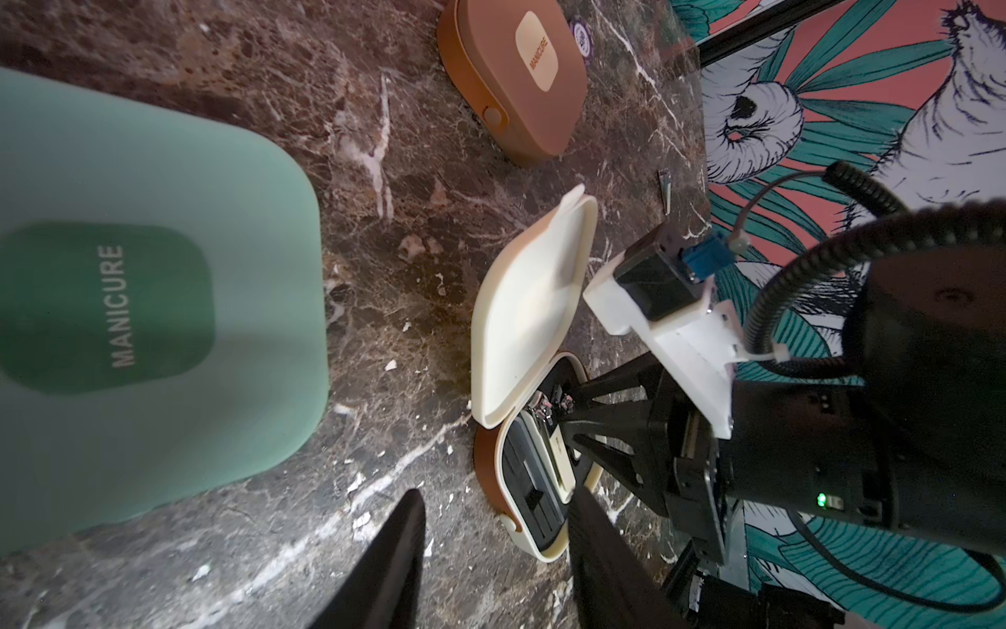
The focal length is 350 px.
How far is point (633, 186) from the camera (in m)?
0.40
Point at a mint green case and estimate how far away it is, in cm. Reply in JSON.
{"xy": [165, 363], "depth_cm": 9.9}
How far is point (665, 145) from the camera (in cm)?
48.0
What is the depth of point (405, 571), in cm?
7.5
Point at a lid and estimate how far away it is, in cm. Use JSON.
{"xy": [504, 308], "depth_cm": 14.4}
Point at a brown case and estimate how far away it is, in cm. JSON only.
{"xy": [511, 57], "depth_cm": 21.4}
